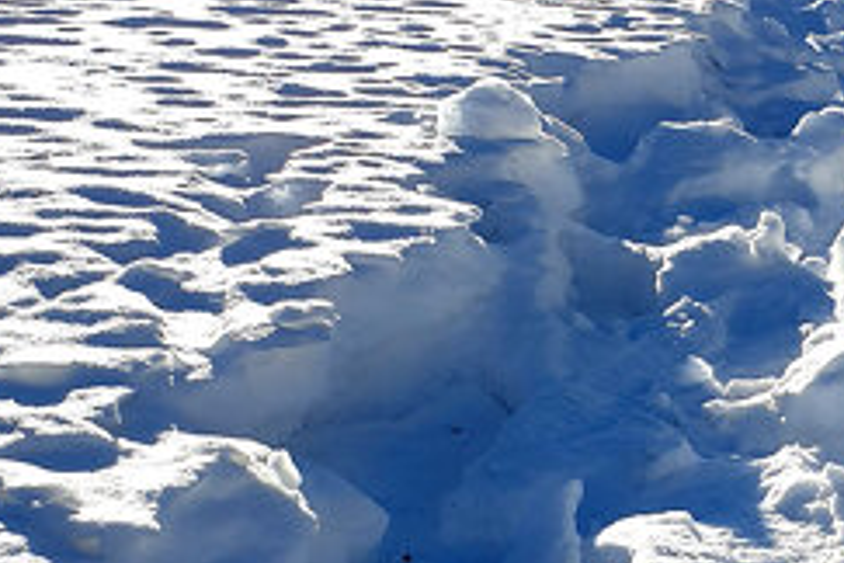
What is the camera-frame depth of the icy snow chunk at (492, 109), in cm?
410.5
